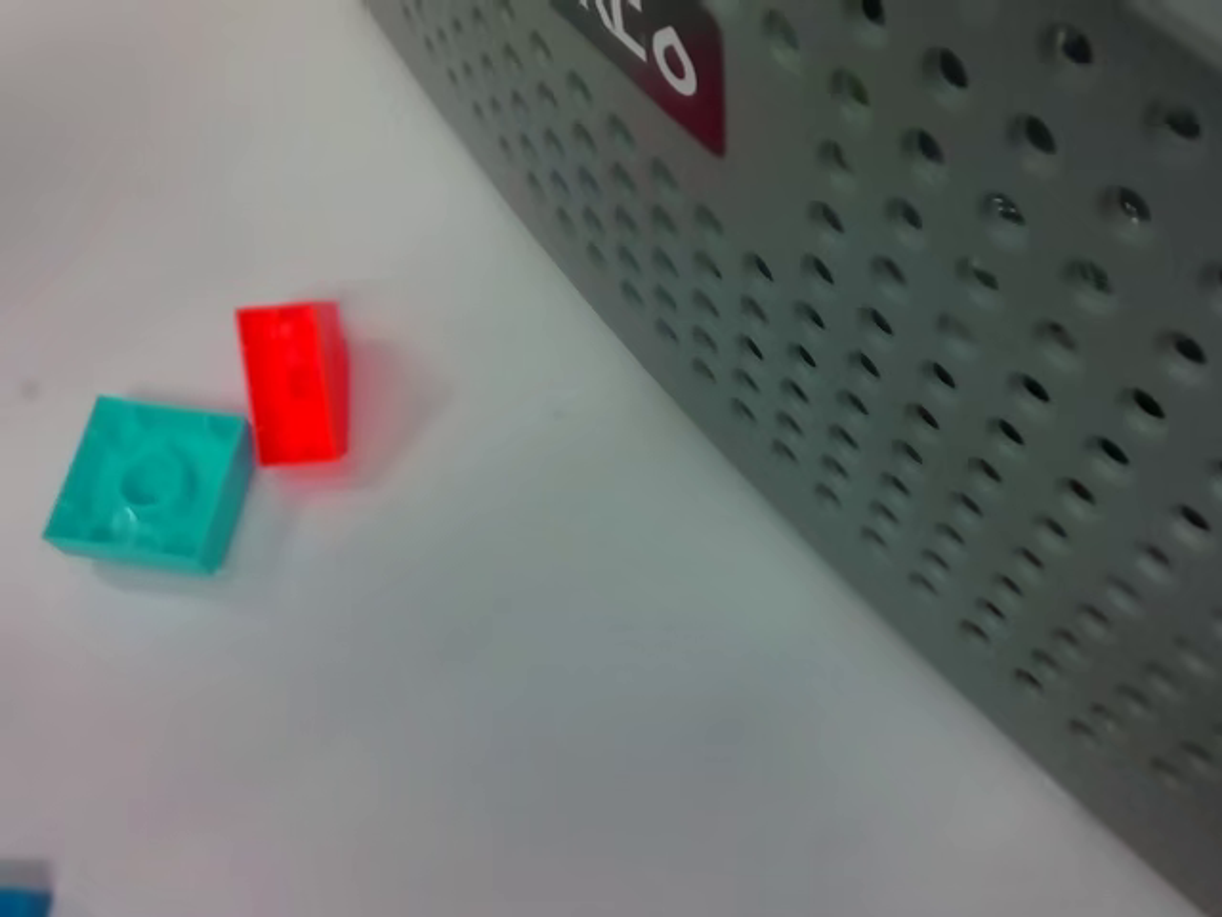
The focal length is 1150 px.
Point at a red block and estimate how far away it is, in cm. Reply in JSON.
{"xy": [294, 384], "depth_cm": 22.7}
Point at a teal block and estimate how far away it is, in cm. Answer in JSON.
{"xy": [149, 486], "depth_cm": 22.6}
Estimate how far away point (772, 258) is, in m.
0.15
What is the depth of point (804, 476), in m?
0.19
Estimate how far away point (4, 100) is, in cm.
28.7
